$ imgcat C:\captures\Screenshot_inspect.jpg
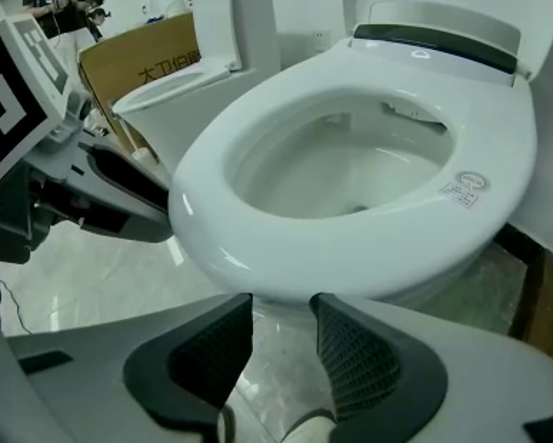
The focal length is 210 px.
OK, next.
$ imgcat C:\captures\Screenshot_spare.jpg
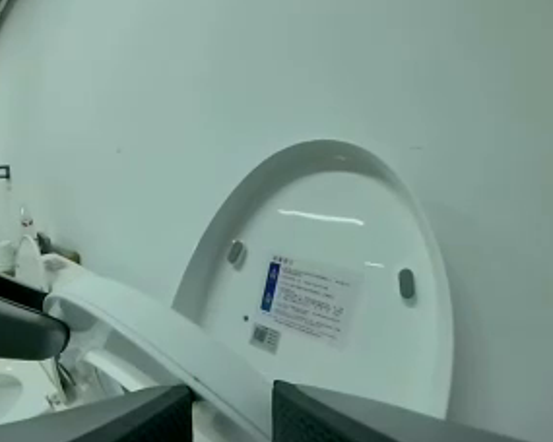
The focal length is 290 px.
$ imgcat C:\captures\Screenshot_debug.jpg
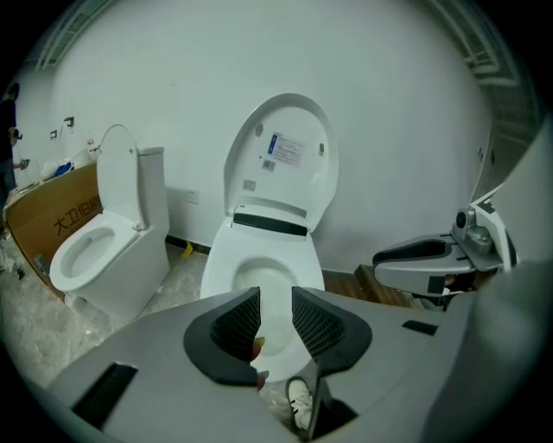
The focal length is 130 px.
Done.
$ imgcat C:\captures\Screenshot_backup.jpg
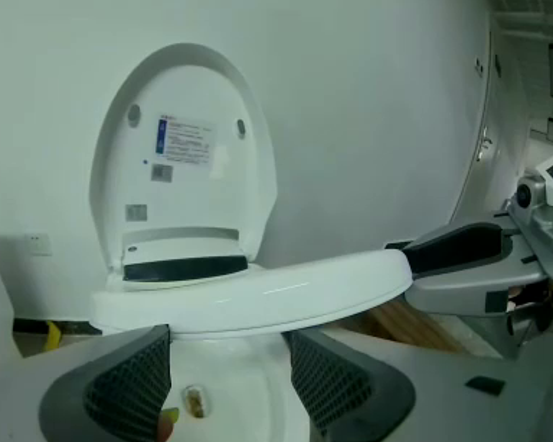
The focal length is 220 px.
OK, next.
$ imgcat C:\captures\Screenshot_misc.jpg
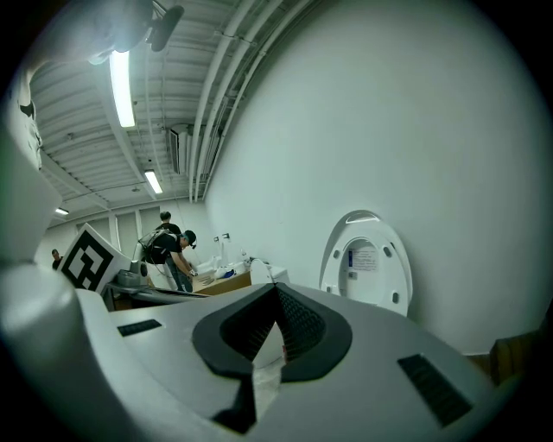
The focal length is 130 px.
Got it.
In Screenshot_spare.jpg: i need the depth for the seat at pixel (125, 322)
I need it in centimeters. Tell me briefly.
The depth is 11 centimetres.

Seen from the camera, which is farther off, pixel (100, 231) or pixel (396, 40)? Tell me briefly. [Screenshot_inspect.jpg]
Pixel (396, 40), by depth.

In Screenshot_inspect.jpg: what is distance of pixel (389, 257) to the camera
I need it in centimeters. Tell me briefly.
About 12 centimetres.

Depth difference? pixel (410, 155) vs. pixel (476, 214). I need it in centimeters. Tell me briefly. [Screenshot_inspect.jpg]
I'd say 26 centimetres.

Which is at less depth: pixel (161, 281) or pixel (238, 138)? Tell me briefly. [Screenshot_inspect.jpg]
Pixel (238, 138), by the look of it.

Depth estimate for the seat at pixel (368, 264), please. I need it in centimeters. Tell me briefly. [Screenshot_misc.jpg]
The camera is 50 centimetres from the seat at pixel (368, 264).

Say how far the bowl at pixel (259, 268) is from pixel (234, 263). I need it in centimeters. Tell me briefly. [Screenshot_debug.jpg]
Somewhere around 21 centimetres.

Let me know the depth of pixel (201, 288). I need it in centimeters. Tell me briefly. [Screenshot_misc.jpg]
The depth is 101 centimetres.

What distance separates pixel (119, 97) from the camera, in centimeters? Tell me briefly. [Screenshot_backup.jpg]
32 centimetres from the camera.

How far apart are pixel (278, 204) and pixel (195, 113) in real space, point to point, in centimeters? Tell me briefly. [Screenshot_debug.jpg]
Estimated: 61 centimetres.

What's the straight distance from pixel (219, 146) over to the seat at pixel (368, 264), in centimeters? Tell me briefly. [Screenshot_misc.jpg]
Straight line: 244 centimetres.

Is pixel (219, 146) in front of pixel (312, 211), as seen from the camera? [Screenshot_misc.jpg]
no

